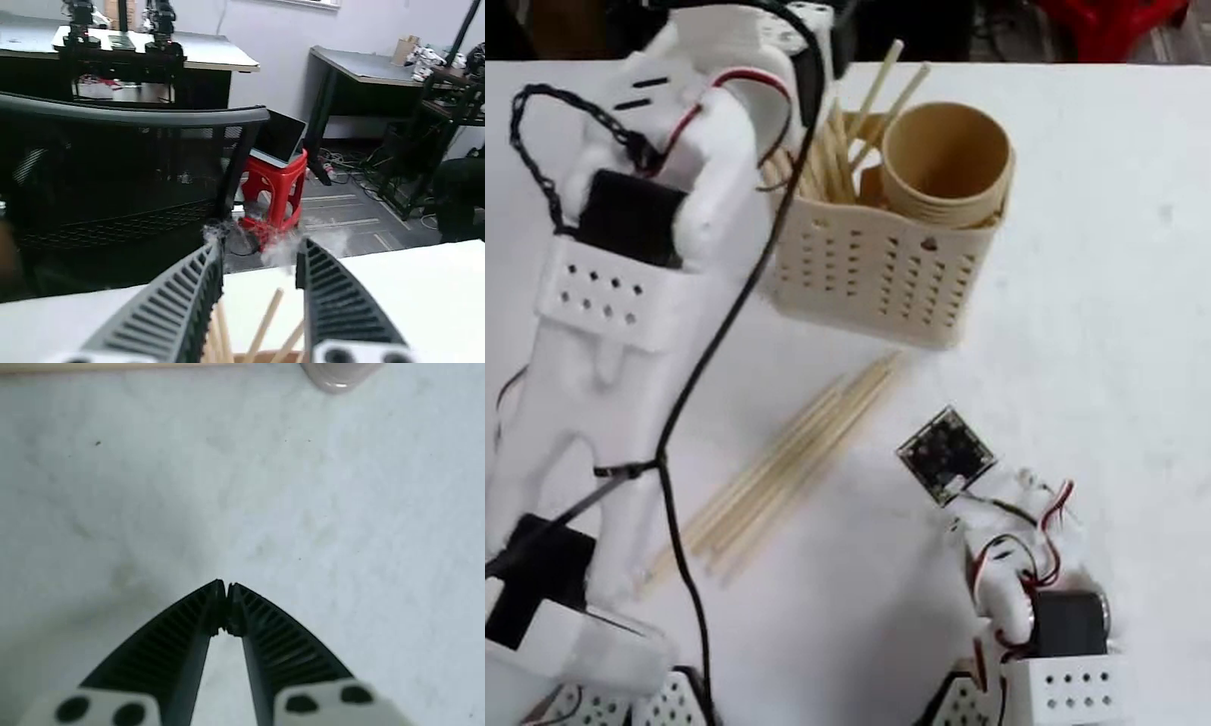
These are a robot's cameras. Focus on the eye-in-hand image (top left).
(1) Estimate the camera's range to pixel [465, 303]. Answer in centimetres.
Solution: 49 cm
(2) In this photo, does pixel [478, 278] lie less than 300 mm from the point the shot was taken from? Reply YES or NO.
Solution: NO
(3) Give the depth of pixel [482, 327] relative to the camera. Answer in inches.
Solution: 18 in
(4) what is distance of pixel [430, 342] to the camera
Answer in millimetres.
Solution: 433 mm
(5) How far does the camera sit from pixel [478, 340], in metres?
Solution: 0.44 m
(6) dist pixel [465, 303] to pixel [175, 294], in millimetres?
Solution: 537 mm
